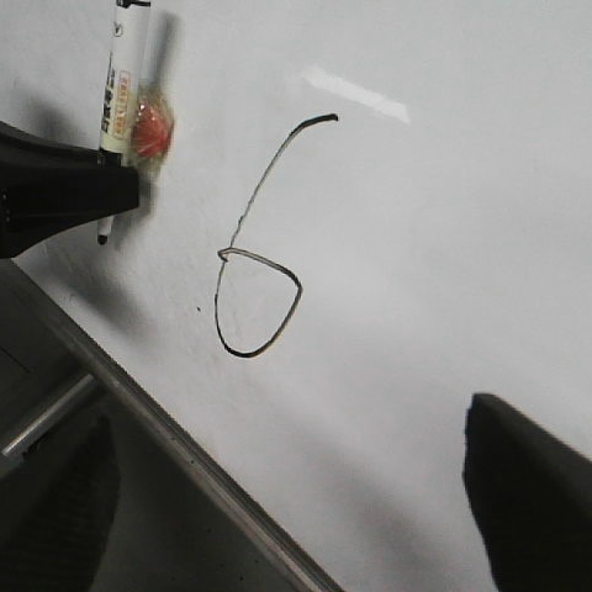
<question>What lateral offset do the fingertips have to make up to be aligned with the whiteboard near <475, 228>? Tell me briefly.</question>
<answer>Looks like 6.6 cm right.</answer>
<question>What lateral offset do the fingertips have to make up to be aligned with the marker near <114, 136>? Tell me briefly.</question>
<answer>Looks like 8.7 cm left.</answer>
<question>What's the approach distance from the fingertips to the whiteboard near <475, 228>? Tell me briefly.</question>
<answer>10.7 cm in the pointing direction.</answer>
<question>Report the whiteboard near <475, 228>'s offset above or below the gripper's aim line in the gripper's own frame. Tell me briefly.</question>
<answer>1.4 cm up in the tool frame.</answer>
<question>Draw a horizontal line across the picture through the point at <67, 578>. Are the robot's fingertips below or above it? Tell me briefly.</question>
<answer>In the picture, the robot's fingertips are above the point at <67, 578>.</answer>
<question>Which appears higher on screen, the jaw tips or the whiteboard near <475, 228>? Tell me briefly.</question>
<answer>The whiteboard near <475, 228> is higher in the picture.</answer>
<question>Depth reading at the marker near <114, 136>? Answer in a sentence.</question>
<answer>The depth is 30.9 cm.</answer>
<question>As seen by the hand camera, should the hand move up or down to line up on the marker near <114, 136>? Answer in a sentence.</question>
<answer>Nudge it up.</answer>
